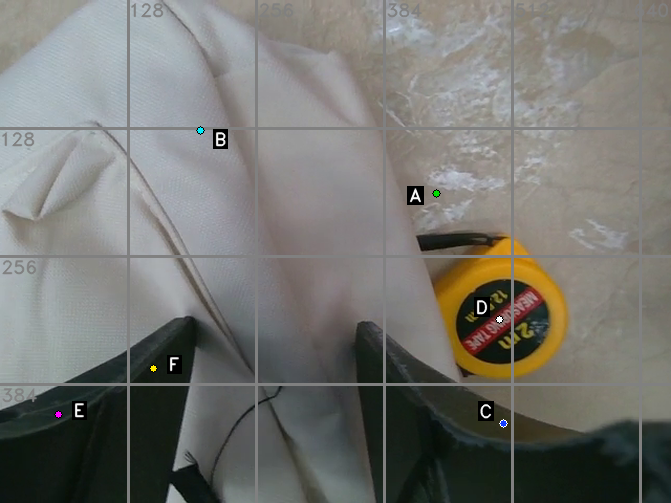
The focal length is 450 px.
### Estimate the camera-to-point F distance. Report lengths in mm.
~100 mm

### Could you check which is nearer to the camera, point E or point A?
point E

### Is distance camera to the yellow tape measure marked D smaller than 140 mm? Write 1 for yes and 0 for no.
0

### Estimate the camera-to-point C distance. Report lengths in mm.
~70 mm

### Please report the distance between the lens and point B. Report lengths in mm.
~131 mm

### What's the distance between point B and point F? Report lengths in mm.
~70 mm

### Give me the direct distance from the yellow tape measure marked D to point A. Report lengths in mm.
~63 mm

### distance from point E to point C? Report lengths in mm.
~69 mm

